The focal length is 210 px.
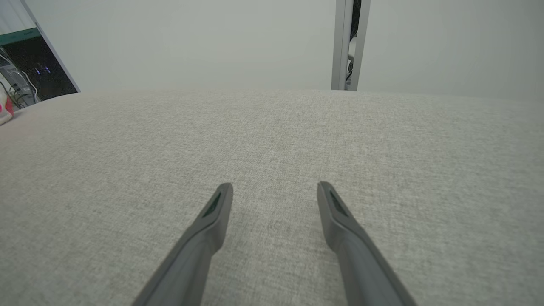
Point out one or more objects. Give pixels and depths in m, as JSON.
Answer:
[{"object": "slim grey post", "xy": [346, 42], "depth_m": 0.441}]

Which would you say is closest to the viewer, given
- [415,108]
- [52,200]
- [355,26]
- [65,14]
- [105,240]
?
[105,240]

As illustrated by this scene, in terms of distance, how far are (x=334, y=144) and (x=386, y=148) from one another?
1.36 inches

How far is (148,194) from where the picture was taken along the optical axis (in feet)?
0.434

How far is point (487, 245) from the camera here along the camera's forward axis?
8.6 cm

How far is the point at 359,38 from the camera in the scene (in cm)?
43.0

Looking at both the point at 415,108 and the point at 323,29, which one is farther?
the point at 323,29

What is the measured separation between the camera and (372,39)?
16.65 inches

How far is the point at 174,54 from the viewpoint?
1.872 ft

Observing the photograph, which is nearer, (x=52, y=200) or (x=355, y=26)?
(x=52, y=200)

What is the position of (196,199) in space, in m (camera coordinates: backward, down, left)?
(-0.123, 0.028, 0.044)

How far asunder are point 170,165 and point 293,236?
0.350ft

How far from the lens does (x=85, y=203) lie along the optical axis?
0.440 ft

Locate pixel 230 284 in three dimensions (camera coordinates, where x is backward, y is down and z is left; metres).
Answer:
(-0.086, 0.054, 0.017)

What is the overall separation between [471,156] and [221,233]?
0.161m

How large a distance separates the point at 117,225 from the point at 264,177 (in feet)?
0.288

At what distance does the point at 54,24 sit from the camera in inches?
24.26

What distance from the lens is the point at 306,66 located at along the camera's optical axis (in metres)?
0.493
